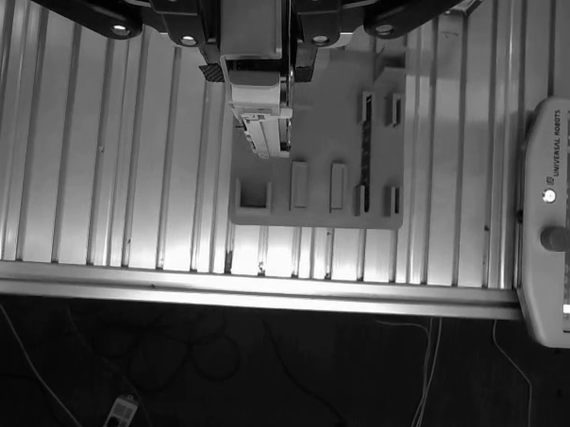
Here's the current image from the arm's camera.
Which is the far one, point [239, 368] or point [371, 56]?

point [239, 368]

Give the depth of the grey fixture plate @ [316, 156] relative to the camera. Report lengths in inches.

17.5 inches

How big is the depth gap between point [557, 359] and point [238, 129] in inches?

35.9 inches

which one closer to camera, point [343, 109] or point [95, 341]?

point [343, 109]

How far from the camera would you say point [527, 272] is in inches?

16.8 inches

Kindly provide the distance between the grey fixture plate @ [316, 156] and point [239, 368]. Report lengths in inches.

39.9 inches

